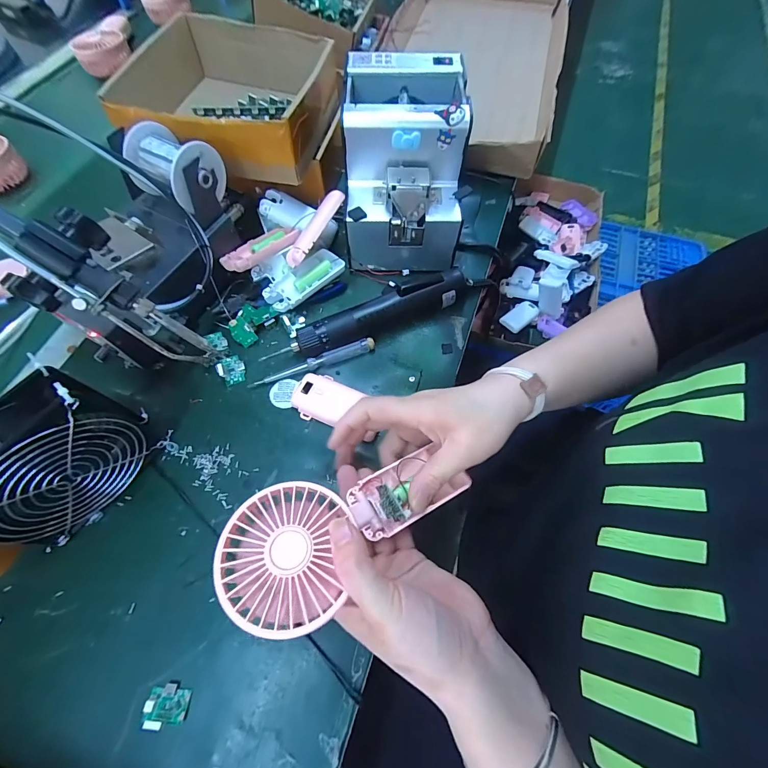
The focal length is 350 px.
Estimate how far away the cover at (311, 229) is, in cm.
39.2
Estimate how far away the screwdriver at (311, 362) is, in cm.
38.2
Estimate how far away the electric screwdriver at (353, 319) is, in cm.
38.9
